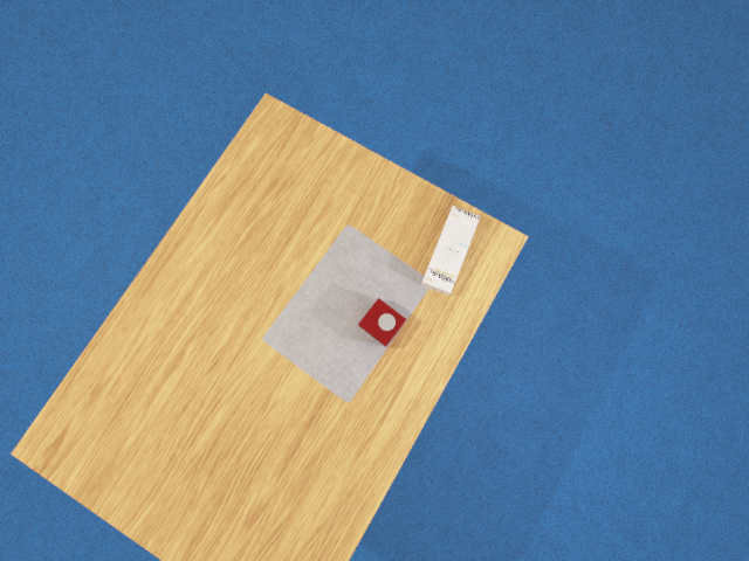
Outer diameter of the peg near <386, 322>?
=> 1.7 inches.
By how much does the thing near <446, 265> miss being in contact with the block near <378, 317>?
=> 4.1 inches.
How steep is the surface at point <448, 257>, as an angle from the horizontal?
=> 0 degrees.
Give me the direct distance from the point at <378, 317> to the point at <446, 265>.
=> 9.0 inches.
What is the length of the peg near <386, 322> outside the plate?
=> 0.3 inches.
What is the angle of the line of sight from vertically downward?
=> 11 degrees.
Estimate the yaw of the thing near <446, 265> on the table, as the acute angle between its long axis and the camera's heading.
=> 27 degrees.
